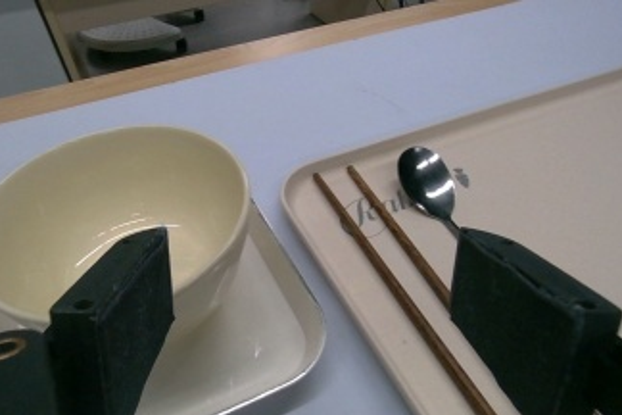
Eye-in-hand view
Grasp planning: width of the spoon located at <427, 187>? Roughly is fine. Don't use digits.
Thirty millimetres.
What would a ruler say the spoon located at <427, 187> is, lengthwise? Roughly is fine. Don't use digits.
Forty-six millimetres.
Next, the distance between the chopsticks located at <394, 281> and the bowl located at <100, 204>. Roughly is fine. Don't use digits.
One hundred sixty-six millimetres.
Give the depth of the spoon located at <427, 187> relative to the camera. Roughly is fine. Don't use digits.
Two hundred fifty-eight millimetres.
